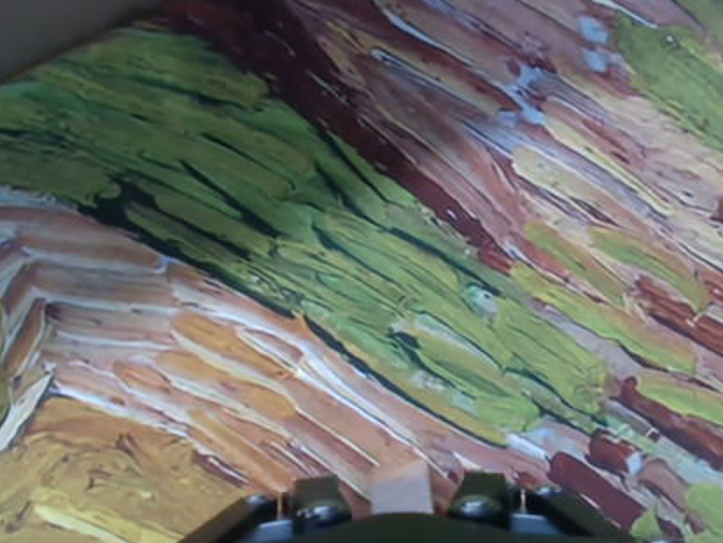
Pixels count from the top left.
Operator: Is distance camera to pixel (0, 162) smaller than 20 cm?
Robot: No
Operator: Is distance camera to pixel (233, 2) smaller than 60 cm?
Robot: Yes
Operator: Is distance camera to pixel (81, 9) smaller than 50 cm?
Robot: Yes
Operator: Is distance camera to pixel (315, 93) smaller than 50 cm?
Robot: Yes
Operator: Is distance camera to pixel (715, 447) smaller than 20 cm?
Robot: No
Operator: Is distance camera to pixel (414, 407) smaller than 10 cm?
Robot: No
